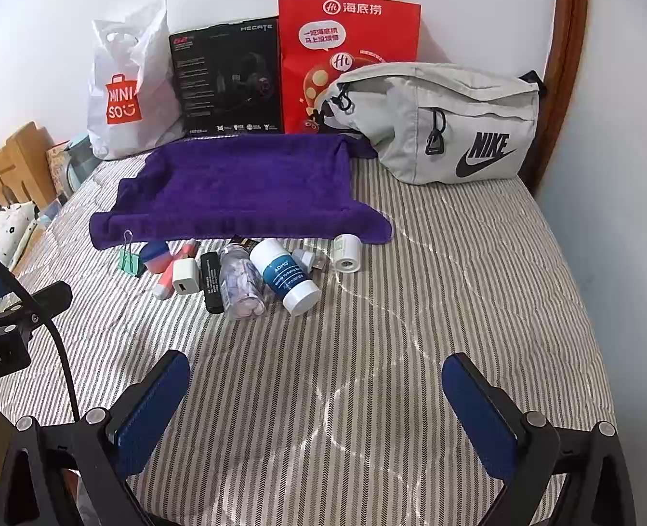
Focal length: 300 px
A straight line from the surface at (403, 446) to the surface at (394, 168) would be thirty-seven centimetres long.
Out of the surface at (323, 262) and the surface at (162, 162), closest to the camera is the surface at (323, 262).
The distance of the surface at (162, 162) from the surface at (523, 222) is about sixty-one centimetres.
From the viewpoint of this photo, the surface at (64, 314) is twenty-seven centimetres away.
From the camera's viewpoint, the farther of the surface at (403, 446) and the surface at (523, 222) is the surface at (523, 222).
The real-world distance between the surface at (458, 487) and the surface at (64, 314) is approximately forty-seven centimetres.
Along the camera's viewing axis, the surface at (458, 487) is seventeen centimetres out.
